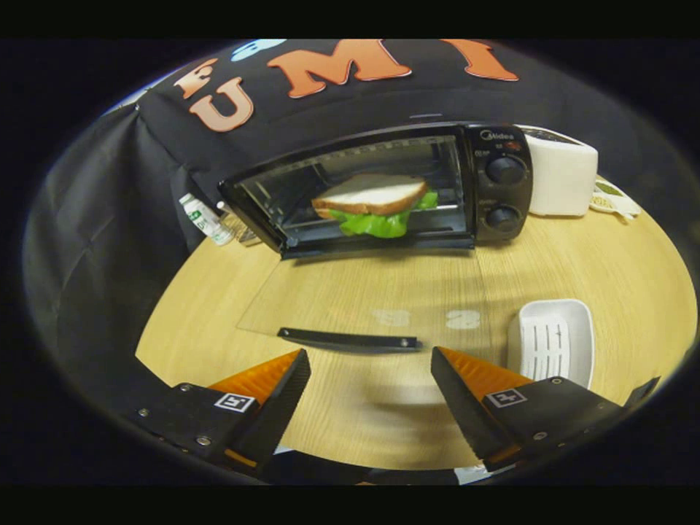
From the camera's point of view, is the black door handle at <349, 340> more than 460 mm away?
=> no
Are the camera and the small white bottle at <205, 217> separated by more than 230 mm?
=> yes
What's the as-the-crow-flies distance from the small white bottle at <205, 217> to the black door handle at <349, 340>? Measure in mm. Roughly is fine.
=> 543 mm
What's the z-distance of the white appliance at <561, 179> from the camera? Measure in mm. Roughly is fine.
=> 203 mm
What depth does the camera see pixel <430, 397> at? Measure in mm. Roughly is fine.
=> 182 mm
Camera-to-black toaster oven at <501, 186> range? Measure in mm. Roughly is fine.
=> 187 mm
